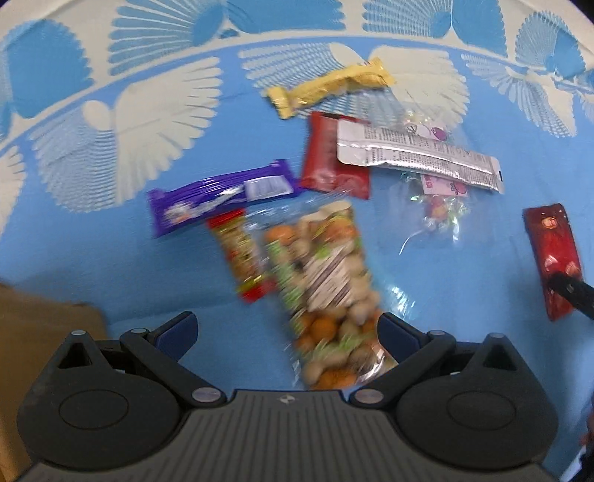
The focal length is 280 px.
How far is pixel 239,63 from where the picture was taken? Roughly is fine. Roughly 10 in
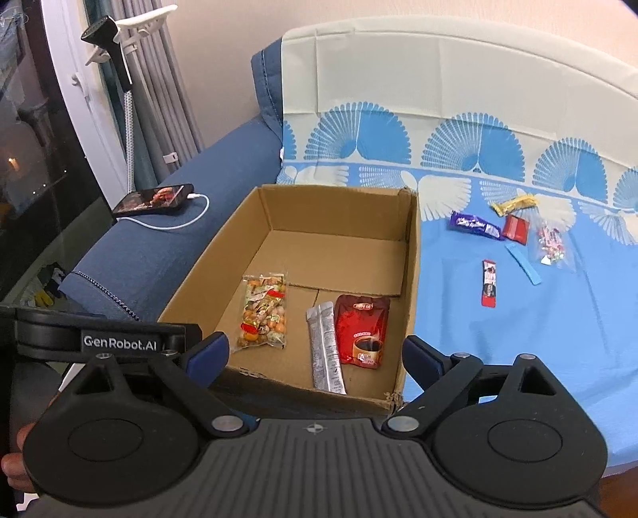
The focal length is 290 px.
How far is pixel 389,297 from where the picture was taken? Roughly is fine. Roughly 17 in
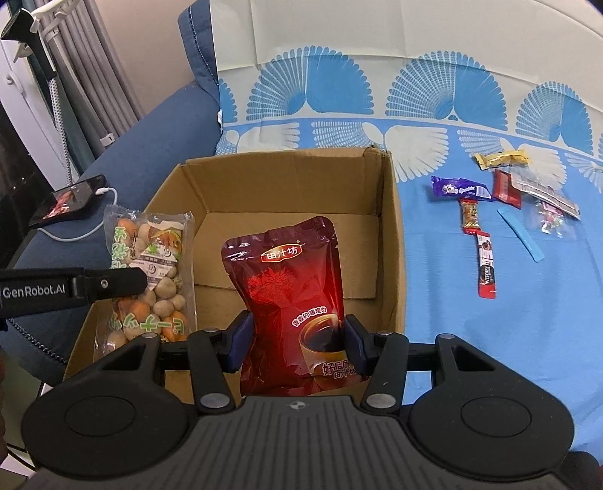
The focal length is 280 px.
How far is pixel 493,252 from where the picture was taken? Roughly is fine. Roughly 13 in
